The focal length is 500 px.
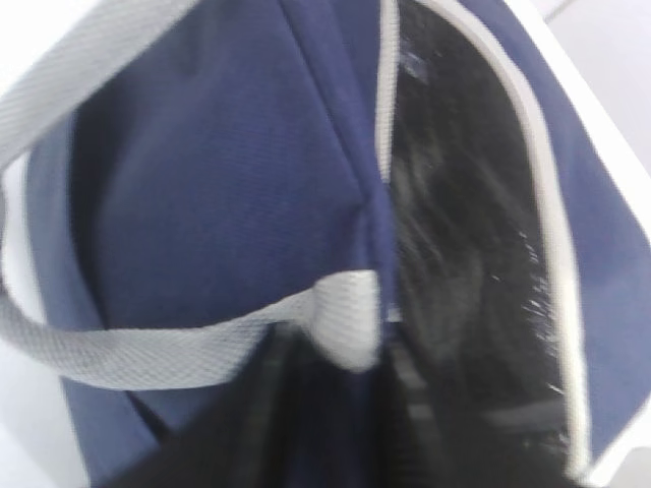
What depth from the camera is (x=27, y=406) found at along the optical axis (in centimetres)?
22.6

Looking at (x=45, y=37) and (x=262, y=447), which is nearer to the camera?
(x=262, y=447)

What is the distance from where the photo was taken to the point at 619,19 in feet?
2.583

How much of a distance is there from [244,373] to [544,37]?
2.844 ft

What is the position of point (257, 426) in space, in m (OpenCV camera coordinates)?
(-0.010, 0.030, 0.075)

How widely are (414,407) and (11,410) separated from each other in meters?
0.215

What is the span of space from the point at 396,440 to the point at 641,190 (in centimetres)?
82.4

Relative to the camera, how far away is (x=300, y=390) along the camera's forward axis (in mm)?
100

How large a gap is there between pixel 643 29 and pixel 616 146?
183mm

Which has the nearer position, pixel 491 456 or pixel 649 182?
pixel 491 456

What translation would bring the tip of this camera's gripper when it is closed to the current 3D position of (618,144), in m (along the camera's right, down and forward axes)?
(0.456, -0.164, 0.669)

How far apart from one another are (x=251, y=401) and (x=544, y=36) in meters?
0.878

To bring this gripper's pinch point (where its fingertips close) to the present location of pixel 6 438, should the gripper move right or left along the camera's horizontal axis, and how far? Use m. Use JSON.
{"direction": "left", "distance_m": 0.141}

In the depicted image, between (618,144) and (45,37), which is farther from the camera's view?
(618,144)

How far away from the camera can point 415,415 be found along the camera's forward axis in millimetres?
78

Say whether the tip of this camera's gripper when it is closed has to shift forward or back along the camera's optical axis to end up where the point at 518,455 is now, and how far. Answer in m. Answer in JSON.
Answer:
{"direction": "back", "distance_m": 0.052}

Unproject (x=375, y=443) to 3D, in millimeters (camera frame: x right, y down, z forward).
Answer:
(10, 42, 98)

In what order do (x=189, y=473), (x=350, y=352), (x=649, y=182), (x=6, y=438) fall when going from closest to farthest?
(x=189, y=473)
(x=350, y=352)
(x=6, y=438)
(x=649, y=182)

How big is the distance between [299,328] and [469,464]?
0.147ft

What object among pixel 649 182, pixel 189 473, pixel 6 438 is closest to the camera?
pixel 189 473

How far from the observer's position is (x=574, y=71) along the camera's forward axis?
81.9cm

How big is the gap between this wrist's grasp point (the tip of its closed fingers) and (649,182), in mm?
844

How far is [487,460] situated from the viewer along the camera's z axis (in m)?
0.066

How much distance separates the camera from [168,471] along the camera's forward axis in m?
0.063

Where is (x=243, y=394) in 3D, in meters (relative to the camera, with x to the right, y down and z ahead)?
(-0.014, 0.028, 0.084)

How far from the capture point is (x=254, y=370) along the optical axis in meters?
0.092

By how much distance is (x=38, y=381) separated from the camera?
23.1 centimetres
